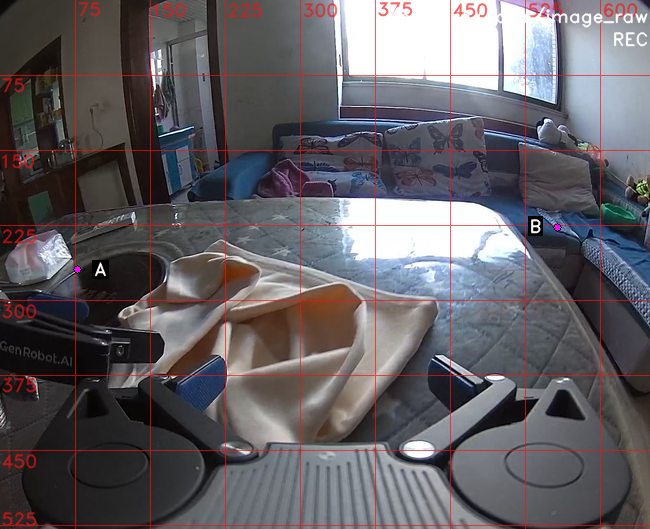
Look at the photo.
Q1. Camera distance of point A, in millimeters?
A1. About 406 millimeters from the camera.

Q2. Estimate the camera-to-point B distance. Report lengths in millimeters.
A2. Approximately 1258 millimeters.

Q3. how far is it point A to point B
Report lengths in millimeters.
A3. About 1831 millimeters apart.

